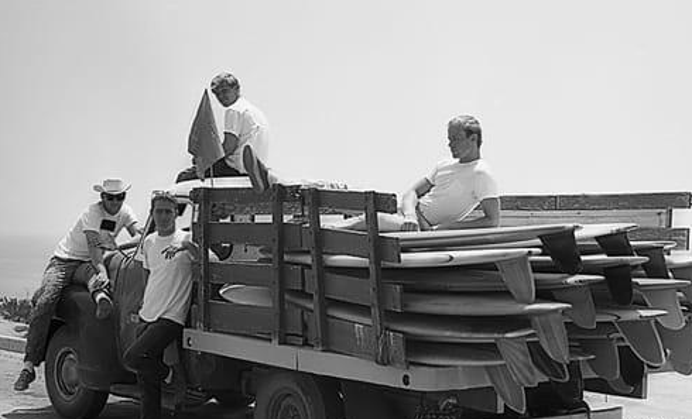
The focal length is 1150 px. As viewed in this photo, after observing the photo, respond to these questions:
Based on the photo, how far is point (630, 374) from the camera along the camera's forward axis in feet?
22.3

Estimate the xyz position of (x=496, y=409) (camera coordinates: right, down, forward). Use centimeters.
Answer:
(80, 107, 613)

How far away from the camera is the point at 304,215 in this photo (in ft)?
23.1

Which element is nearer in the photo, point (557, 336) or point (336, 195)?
point (557, 336)

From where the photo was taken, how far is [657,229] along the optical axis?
753 centimetres

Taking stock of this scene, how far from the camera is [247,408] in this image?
9.87m

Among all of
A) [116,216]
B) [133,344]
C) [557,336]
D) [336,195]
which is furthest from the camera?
[116,216]

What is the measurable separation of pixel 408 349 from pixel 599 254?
1.14 metres

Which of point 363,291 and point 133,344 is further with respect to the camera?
point 133,344

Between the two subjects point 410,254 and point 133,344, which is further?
point 133,344

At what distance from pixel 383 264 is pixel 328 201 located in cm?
65

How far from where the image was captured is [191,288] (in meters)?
7.82

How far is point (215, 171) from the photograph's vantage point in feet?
29.1

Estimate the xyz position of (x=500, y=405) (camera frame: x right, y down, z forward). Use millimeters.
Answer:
(827, 1050, 6126)

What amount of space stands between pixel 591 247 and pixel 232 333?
97.5 inches

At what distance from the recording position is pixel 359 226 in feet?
22.3

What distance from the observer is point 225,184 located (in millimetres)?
8416

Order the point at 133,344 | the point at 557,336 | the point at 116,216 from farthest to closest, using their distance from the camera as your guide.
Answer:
1. the point at 116,216
2. the point at 133,344
3. the point at 557,336

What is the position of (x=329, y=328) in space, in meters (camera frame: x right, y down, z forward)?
(-0.09, 0.69, 6.69)

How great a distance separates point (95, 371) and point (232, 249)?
61.8 inches

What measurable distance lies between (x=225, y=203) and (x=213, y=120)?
0.79 metres

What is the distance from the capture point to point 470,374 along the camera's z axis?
6002mm

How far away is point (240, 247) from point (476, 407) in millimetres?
2347
